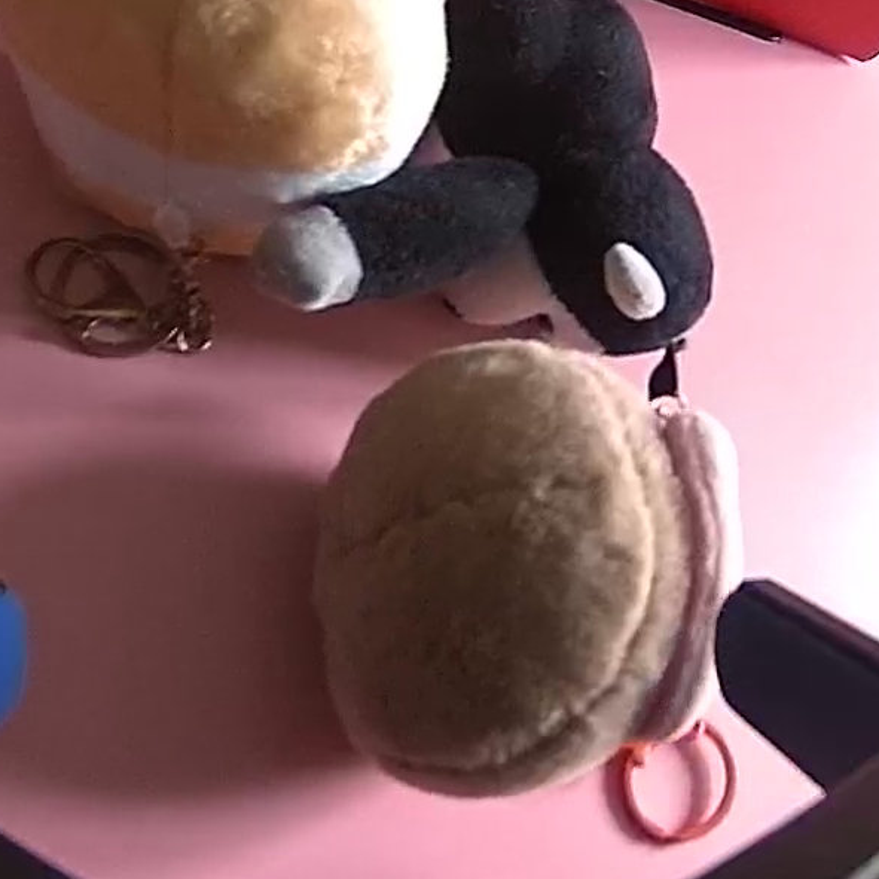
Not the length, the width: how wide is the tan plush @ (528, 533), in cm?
7.2 cm.
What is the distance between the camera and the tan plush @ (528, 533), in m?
0.169 m.
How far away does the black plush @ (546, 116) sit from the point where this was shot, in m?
0.220 m.
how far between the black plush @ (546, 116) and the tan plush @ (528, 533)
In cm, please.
9.1 cm.
